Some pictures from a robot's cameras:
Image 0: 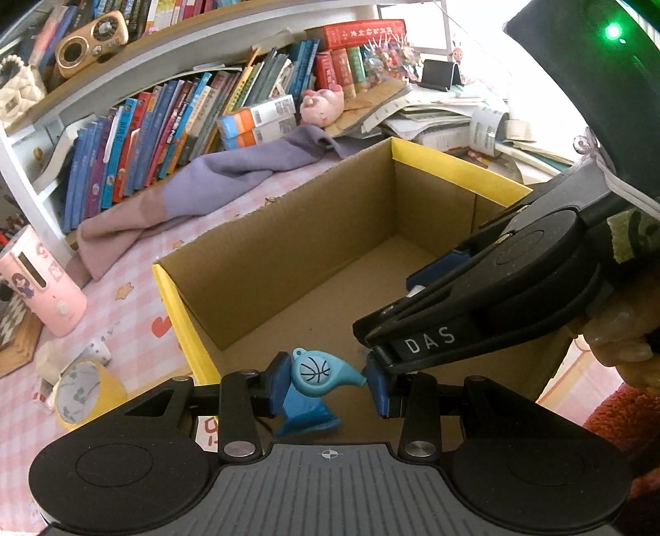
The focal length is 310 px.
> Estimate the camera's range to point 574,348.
Somewhere near 21.2 cm.
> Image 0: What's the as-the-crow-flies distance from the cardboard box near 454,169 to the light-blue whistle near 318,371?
Somewhere around 19.2 cm.
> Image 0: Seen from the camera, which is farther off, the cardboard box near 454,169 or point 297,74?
Point 297,74, it's more distant.
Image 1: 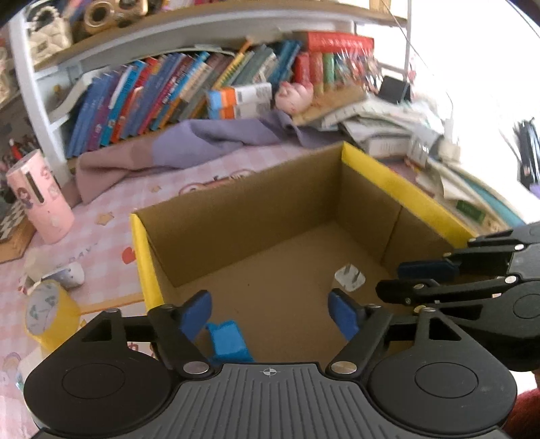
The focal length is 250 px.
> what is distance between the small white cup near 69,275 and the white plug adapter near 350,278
Roughly 36.1 cm in a straight line.
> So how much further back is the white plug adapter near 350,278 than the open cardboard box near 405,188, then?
My estimate is 3.4 cm.
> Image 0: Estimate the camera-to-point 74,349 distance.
That's 31.7 cm.
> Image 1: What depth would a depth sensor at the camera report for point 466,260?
About 14.4 cm from the camera.
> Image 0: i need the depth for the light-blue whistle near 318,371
14.5 cm.
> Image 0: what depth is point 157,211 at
43.9 cm, roughly.
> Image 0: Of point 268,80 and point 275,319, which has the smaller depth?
Point 275,319, I think.
